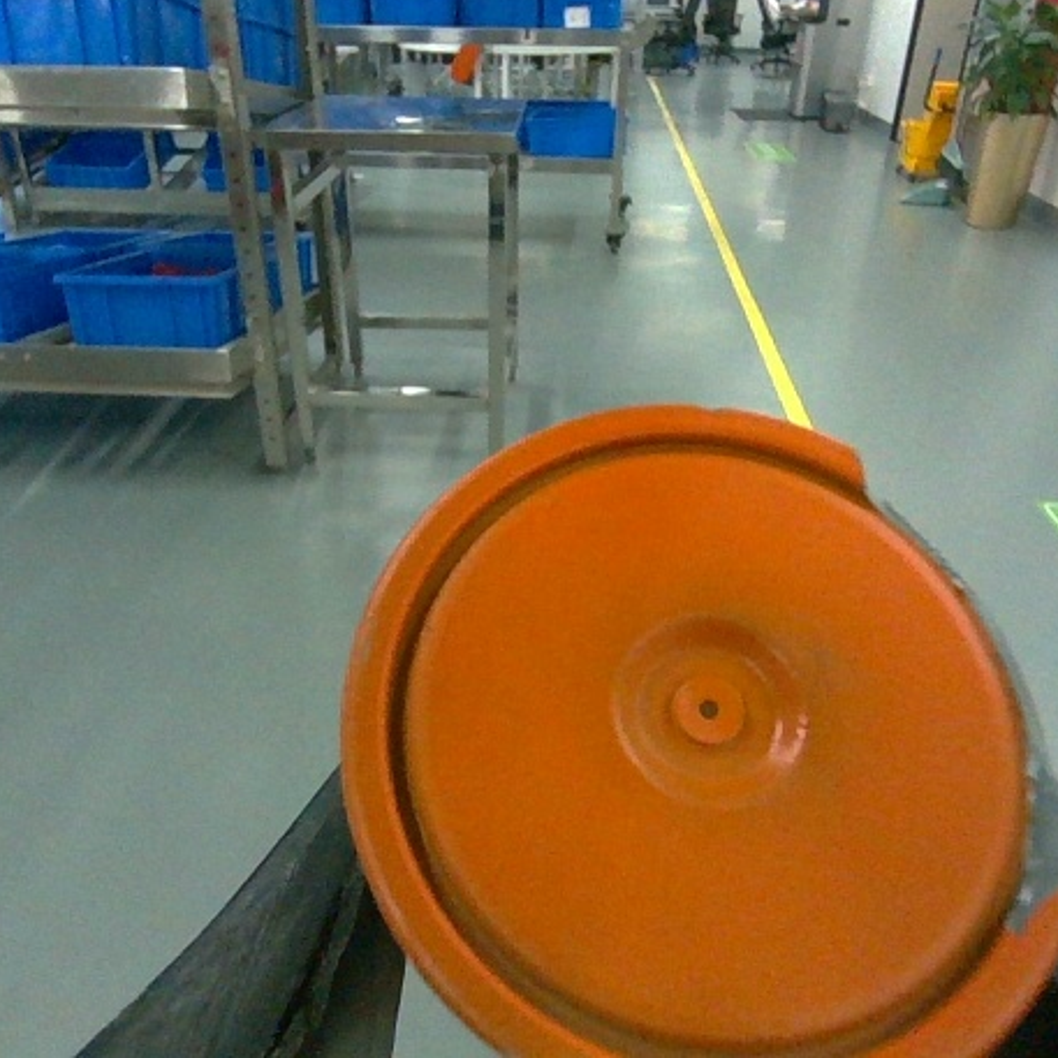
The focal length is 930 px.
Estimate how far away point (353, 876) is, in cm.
7.0
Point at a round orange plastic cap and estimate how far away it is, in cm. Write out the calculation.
Pixel: (686, 751)
Edges: (346, 732), (1022, 732)
Size in pixels = 1022 - 346 = 676 px
Actual size ≈ 4.8 cm
Distance = focal length * actual size / size in pixels = 930 * 4.8 / 676 = 6.6 cm
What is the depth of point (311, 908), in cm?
6.8
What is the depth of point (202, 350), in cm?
197.5
